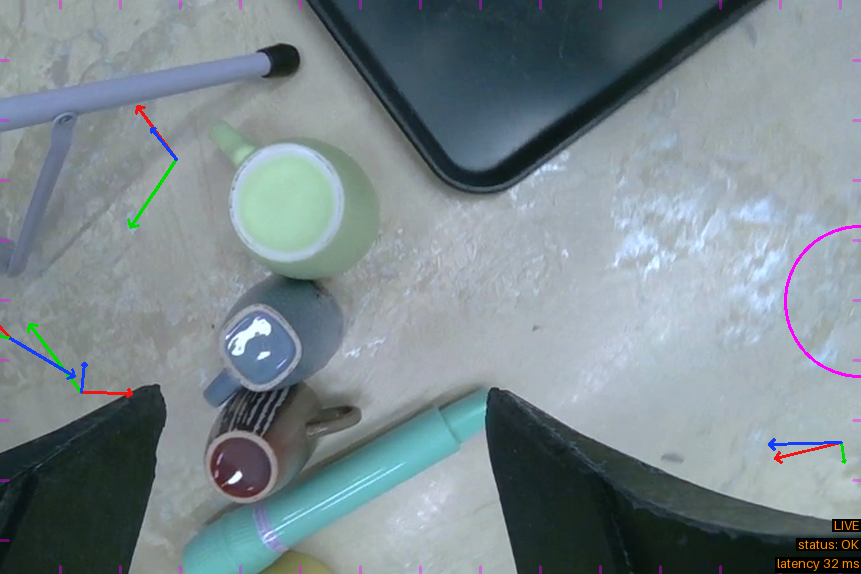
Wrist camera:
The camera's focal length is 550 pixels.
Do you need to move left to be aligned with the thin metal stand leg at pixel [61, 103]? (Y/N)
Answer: Y
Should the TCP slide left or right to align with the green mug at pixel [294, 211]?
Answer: Left
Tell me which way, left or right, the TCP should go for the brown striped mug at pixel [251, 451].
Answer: Left
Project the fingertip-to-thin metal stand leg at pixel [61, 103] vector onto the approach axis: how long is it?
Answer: 154mm
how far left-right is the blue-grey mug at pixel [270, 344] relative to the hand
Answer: 35mm left
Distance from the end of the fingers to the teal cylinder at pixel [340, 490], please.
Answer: 220mm
